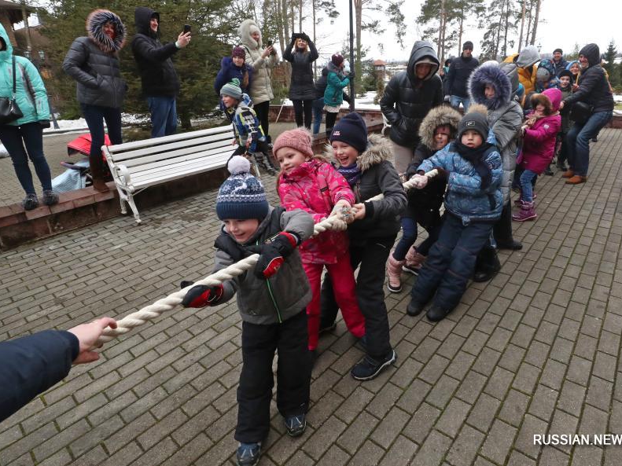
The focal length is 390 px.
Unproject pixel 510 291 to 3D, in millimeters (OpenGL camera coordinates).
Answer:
(1907, -562, -3613)

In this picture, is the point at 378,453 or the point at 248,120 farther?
the point at 248,120

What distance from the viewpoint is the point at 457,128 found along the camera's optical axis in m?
3.39

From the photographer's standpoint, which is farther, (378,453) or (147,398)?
(147,398)

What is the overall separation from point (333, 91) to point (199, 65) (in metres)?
2.95

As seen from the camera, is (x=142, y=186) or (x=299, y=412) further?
(x=142, y=186)

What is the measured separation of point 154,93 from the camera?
5995 mm

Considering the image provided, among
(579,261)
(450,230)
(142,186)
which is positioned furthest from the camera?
(142,186)

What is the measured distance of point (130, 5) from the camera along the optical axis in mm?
7535

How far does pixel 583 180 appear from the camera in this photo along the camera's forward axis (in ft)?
22.2

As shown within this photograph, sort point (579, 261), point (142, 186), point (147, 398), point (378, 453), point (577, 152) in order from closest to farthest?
1. point (378, 453)
2. point (147, 398)
3. point (579, 261)
4. point (142, 186)
5. point (577, 152)

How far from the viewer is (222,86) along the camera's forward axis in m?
6.28

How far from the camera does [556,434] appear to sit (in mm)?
2178

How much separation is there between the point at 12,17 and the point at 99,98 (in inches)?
1262

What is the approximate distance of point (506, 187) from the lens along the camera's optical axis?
388cm

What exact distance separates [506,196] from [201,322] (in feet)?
10.7

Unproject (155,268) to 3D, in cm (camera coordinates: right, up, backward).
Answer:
(-170, -39, -429)

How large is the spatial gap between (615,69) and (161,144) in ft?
93.7

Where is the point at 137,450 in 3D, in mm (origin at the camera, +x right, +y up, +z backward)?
(-999, -1254, -2260)

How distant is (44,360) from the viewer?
47.2 inches

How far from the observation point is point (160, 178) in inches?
225

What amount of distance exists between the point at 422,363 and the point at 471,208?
4.57ft

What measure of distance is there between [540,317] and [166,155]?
5.43 metres
